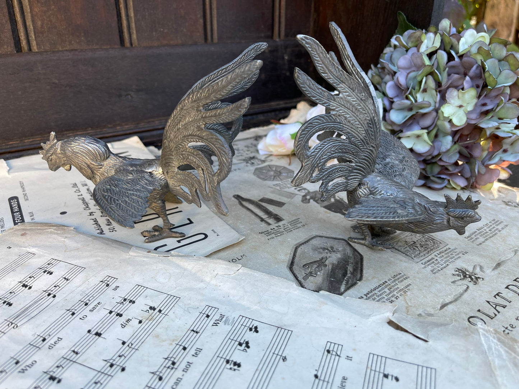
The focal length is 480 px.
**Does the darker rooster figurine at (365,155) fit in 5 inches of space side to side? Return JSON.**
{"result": true}

